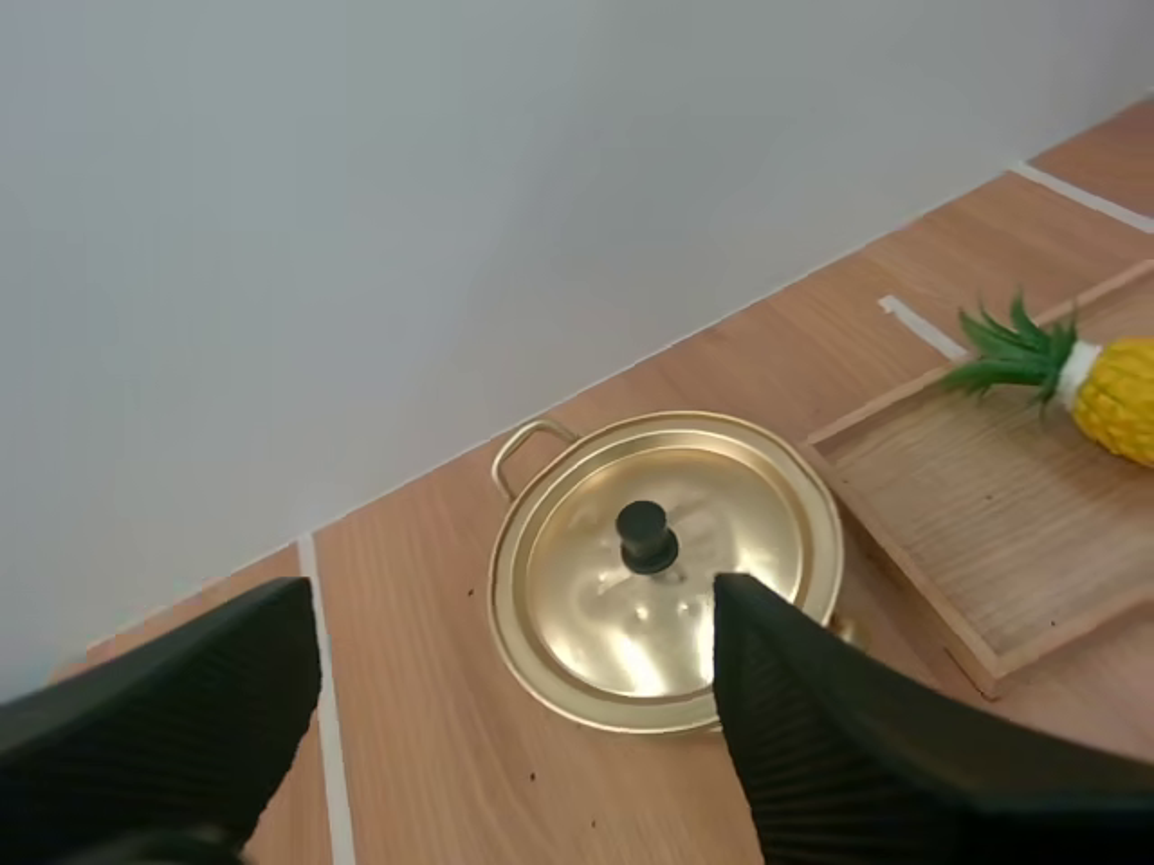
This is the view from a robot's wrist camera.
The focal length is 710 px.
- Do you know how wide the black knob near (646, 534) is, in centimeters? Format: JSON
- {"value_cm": 2.5}
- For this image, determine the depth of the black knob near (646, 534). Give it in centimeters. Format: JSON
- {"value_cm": 30.8}
